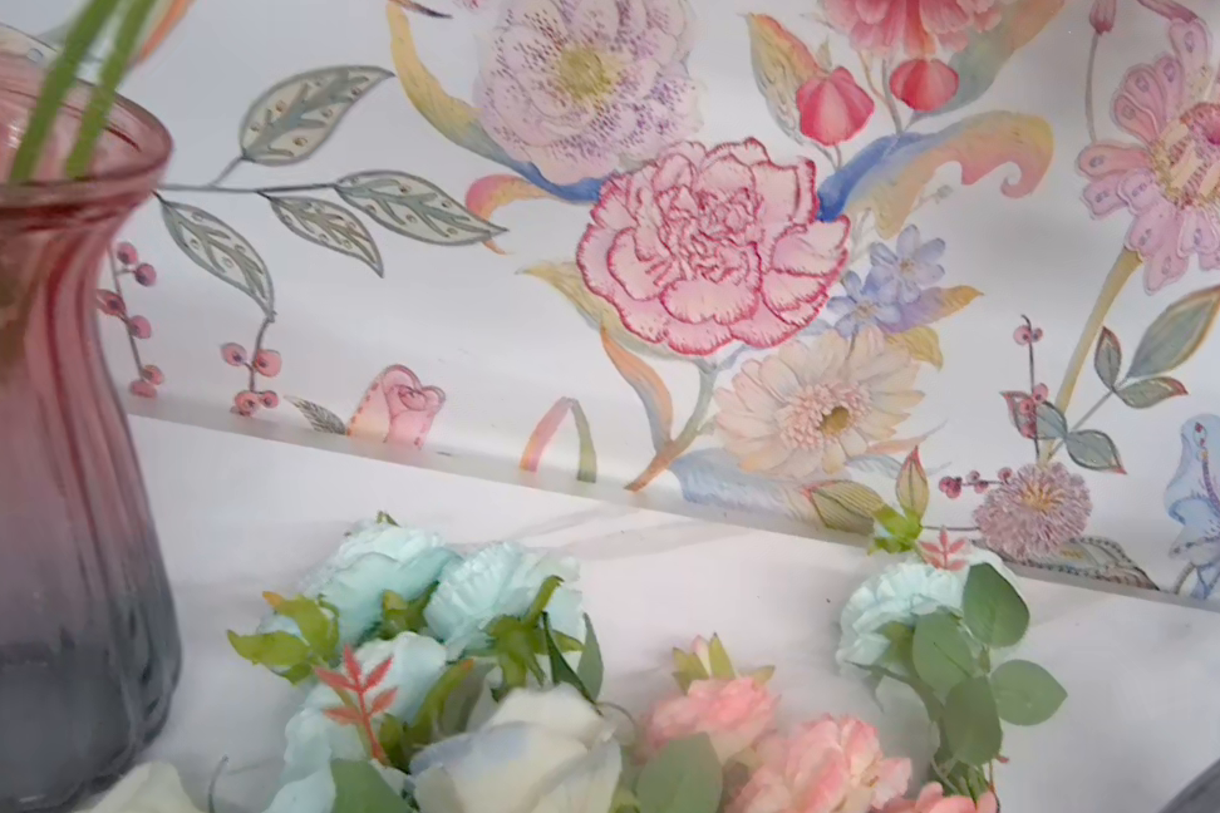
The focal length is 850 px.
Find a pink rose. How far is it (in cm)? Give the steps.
Pixel: (712, 254)
Edges: (611, 305), (816, 198)
Apparent size = √((816 - 611)² + (305 - 198)²) = 231 px
Real size ≈ 13.6 cm
Distance from the camera = focal length × real size / apparent size = 850 × 13.6 / 231 = 50.0 cm
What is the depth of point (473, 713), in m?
0.30
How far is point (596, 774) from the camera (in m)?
0.26
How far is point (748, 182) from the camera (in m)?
0.49
